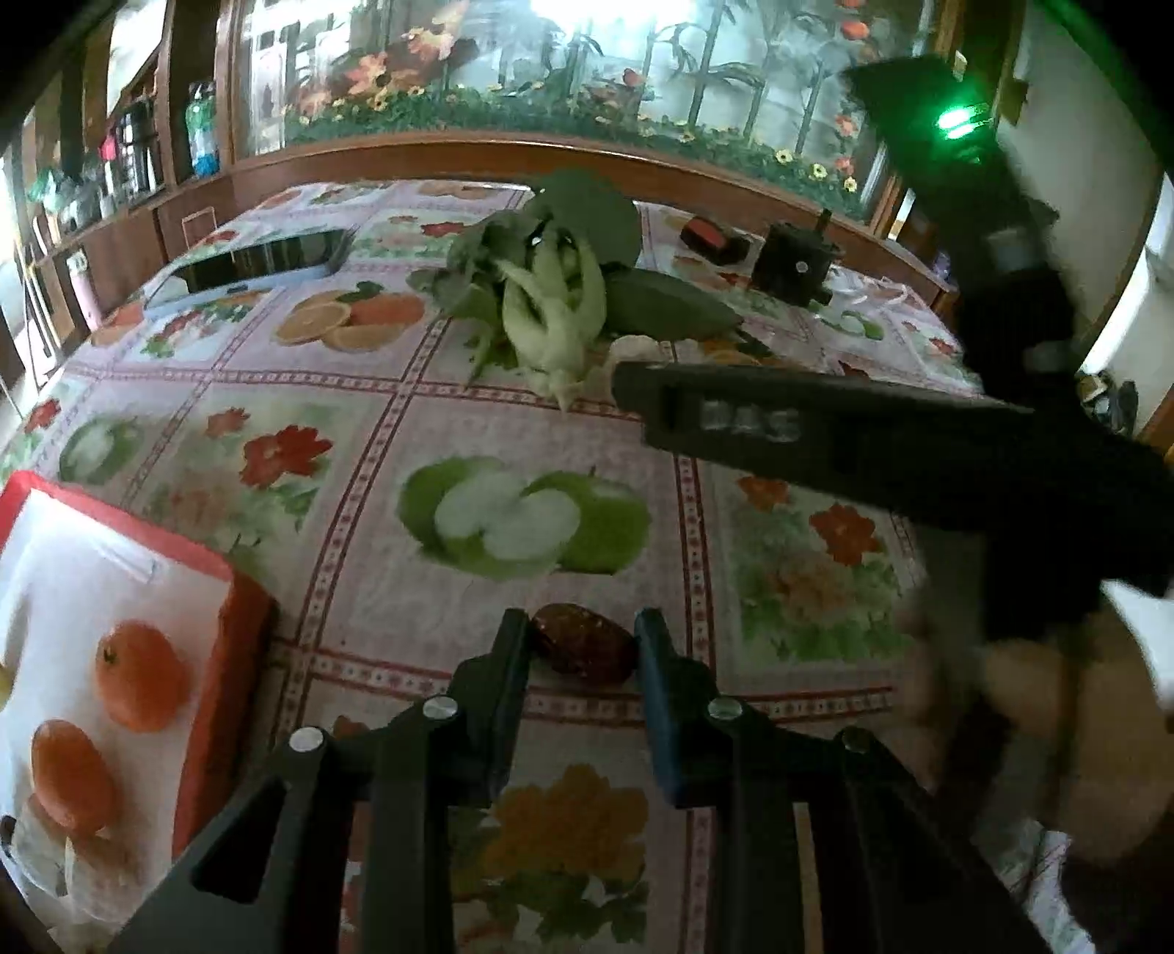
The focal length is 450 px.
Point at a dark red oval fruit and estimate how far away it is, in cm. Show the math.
Pixel: (584, 650)
Opposite edges: (568, 676), (596, 613)
Size in the image = √((596 - 568)² + (676 - 613)²) = 69 px
Physical size ≈ 1.8 cm
Distance from the camera = focal length × physical size / size in the image = 450 × 1.8 / 69 = 11.7 cm
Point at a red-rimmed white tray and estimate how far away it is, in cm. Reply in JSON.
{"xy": [243, 624], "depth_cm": 9.0}
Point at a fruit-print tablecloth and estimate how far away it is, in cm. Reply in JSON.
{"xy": [367, 456], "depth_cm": 15.8}
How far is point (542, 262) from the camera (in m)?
0.193
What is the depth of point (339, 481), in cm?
14.9
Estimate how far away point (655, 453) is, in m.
0.180
